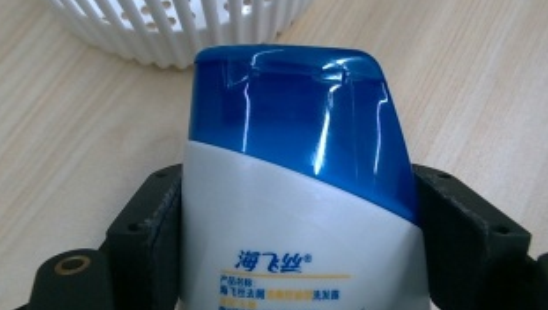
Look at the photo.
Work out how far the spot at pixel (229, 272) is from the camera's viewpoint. 0.066 m.
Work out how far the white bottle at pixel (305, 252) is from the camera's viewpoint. 0.065 m.
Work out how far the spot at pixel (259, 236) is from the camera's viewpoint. 0.065 m.
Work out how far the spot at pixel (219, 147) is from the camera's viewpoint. 0.069 m.
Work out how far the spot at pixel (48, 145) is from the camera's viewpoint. 0.145 m.
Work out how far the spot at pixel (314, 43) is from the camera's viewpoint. 0.161 m.
